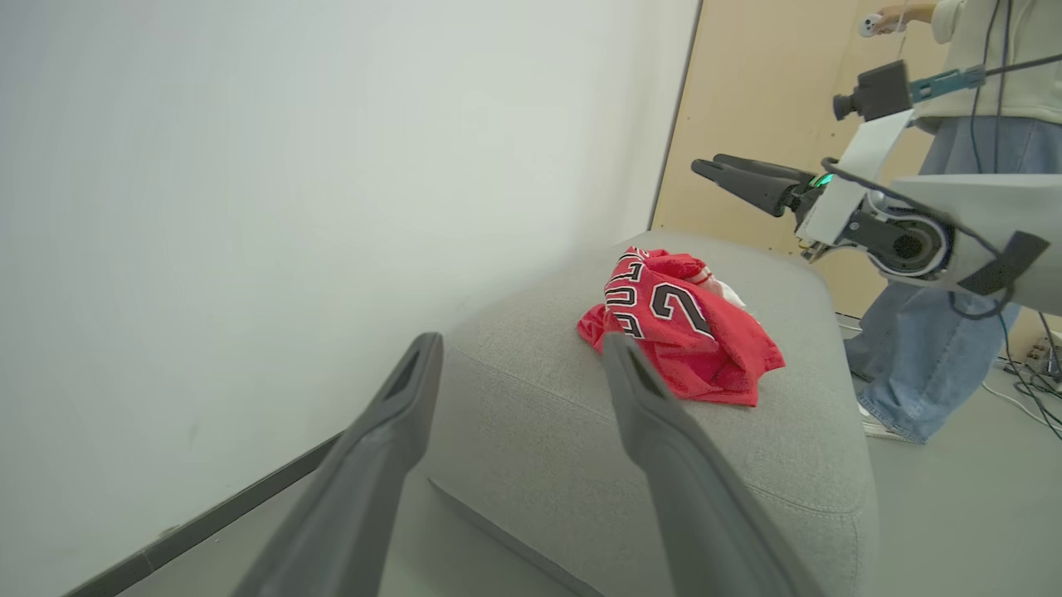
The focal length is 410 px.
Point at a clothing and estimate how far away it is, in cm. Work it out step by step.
Pixel: (680, 323)
Endpoints: (609, 280), (761, 378)
Span in the image = sqrt((761 - 609)**2 + (378 - 280)**2) = 181 px
Actual span ~ 19.5 cm
Distance = focal length * actual span / span in the image = 410 * 19.5 / 181 = 44.2 cm
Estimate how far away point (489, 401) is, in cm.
51.9
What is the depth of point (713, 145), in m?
1.744
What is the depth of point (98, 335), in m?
0.443
